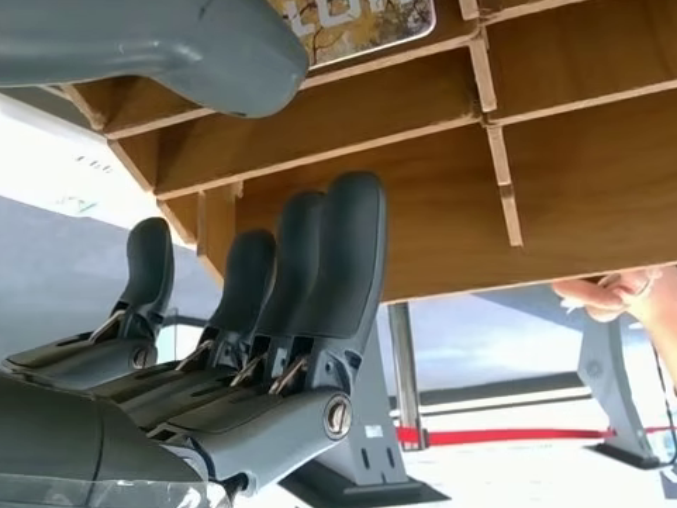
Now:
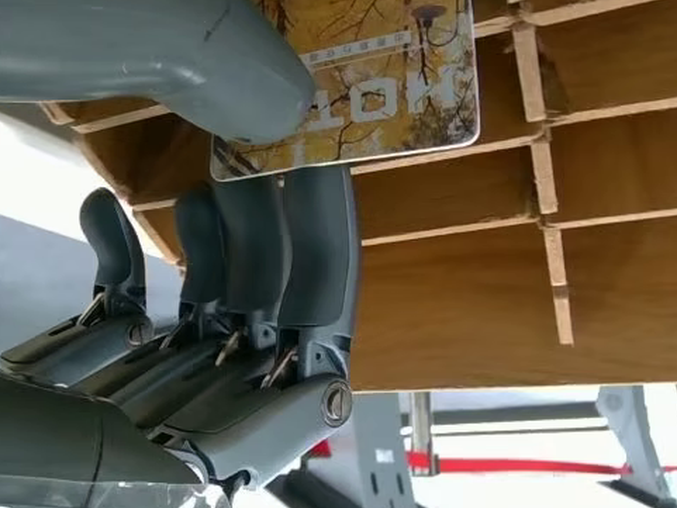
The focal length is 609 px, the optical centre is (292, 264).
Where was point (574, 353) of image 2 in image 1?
[524, 255]
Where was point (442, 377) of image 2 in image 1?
[406, 288]
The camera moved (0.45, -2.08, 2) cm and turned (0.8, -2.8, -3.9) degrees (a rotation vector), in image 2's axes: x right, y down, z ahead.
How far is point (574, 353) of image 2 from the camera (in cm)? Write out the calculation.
Match in image 1: (524, 255)
Lens distortion: small
With the camera's turn undone = (524, 255) rotated by (-0.8, 2.8, 3.9) degrees = (559, 281)
Parallax in y = 281 - 353 = -72 px
Pixels from centre = 281 - 264 = 17 px
Depth = (focal length · move down - pixels from centre · move ahead) / parallax = (609 · (-2.08) - 17 · 2) / (-72) = (-1266.72 - 34) / (-72) = -1300.72 / (-72) = 18.1 cm
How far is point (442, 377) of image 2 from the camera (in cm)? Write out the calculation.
Match in image 1: (406, 288)
Lens distortion: small
With the camera's turn undone = (406, 288) rotated by (-0.8, 2.8, 3.9) degrees = (435, 306)
Parallax in y = 306 - 377 = -71 px
Pixels from centre = 306 - 264 = 42 px
Depth = (focal length · move down - pixels from centre · move ahead) / parallax = (609 · (-2.08) - 42 · 2) / (-71) = (-1266.72 - 84) / (-71) = -1350.72 / (-71) = 19.0 cm
